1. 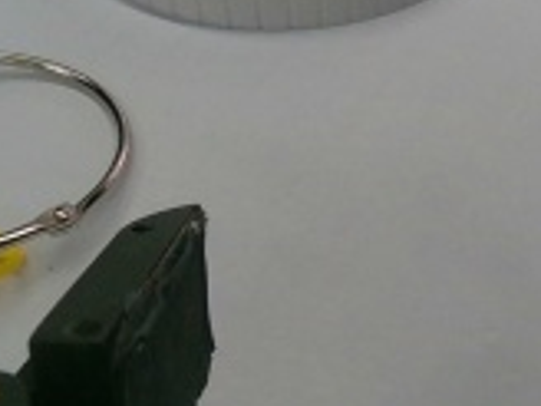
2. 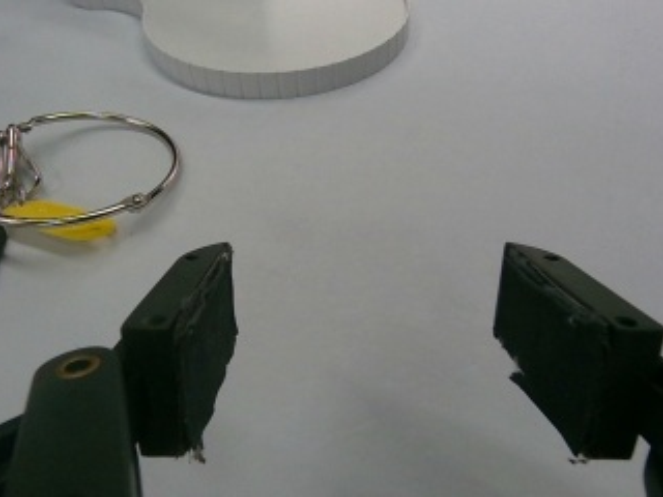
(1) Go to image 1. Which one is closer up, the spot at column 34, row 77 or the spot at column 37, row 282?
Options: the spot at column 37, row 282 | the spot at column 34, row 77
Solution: the spot at column 37, row 282
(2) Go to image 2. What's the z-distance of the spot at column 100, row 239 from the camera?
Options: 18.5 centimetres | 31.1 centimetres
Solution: 18.5 centimetres
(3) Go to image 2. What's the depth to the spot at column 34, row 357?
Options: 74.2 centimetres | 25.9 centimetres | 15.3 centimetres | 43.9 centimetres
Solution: 15.3 centimetres
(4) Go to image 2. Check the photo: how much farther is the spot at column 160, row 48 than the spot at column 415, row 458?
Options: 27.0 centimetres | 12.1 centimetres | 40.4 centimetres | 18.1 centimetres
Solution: 12.1 centimetres
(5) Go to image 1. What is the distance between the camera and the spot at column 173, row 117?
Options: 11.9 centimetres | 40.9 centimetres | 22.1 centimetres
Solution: 22.1 centimetres
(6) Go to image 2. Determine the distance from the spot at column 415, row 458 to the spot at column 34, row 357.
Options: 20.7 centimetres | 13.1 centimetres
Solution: 13.1 centimetres
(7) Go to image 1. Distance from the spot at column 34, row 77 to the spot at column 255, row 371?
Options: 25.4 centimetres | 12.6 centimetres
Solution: 12.6 centimetres
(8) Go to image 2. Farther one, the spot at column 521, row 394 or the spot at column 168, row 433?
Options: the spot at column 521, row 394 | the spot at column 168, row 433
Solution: the spot at column 521, row 394
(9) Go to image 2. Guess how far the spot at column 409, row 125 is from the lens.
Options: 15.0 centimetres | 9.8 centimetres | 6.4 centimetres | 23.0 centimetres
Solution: 23.0 centimetres
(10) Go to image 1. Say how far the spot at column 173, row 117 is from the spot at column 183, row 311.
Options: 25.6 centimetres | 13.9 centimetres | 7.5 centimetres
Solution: 13.9 centimetres
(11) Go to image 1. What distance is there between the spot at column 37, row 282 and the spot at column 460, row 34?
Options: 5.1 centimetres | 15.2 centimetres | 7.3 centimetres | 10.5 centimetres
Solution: 15.2 centimetres
